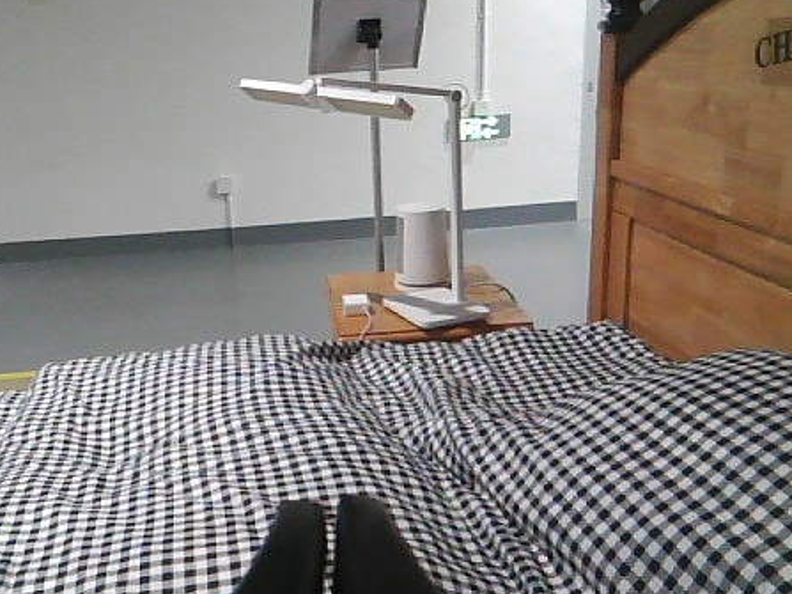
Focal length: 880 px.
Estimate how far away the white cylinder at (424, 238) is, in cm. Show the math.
Real span ≈ 18.1 cm
Edge pixels: (424, 206), (424, 286)
Apparent span = 286 − 206 = 80 px
Distance from the camera = focal length × real span ÷ apparent span = 880 × 18.1 ÷ 80 = 199.1 cm
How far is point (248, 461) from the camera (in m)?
1.060
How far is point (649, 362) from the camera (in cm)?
135.6
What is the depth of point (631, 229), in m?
1.472
